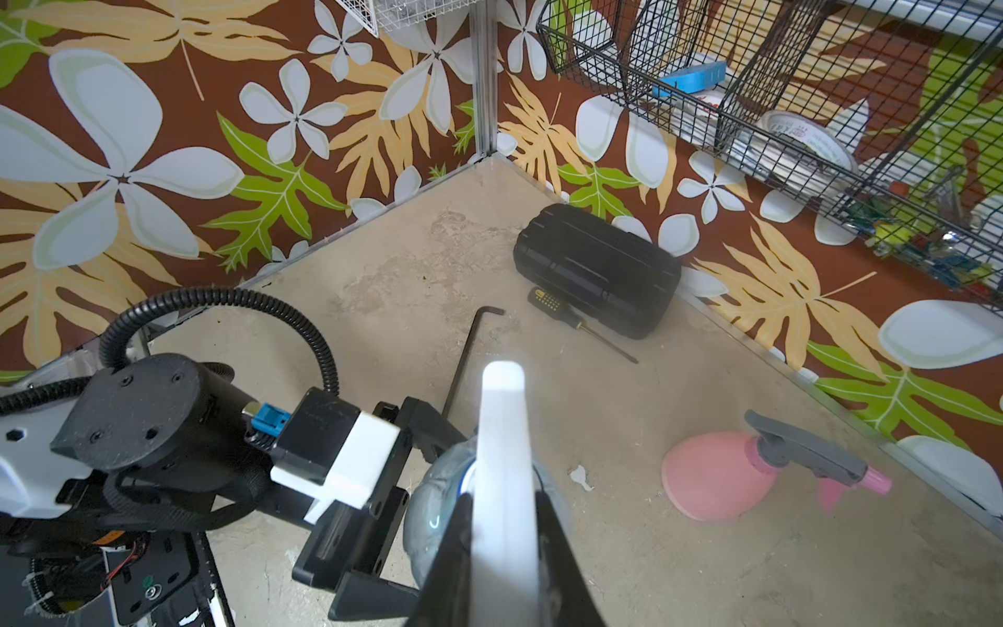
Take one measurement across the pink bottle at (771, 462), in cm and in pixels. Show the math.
True span ≈ 19.5 cm
Opposite edges: (662, 471), (854, 456)
Span in the image = √((854 − 662)² + (471 − 456)²) = 193 px
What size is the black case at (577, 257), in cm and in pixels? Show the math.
True span ≈ 24.2 cm
Opposite edges: (524, 229), (667, 305)
Span in the image = √((667 − 524)² + (305 − 229)²) = 162 px
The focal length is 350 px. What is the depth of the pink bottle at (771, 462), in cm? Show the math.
Distance from the camera = focal length × true span ÷ span in the image = 350 × 19.5 ÷ 193 = 35.4 cm
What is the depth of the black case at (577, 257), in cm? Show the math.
Distance from the camera = focal length × true span ÷ span in the image = 350 × 24.2 ÷ 162 = 52.3 cm
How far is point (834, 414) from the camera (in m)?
0.491
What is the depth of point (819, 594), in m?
0.383
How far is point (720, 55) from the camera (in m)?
0.405
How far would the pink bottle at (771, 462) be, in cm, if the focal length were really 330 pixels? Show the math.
Distance from the camera = focal length × true span ÷ span in the image = 330 × 19.5 ÷ 193 = 33.3 cm
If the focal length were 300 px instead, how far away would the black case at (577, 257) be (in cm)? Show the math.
Distance from the camera = focal length × true span ÷ span in the image = 300 × 24.2 ÷ 162 = 44.8 cm
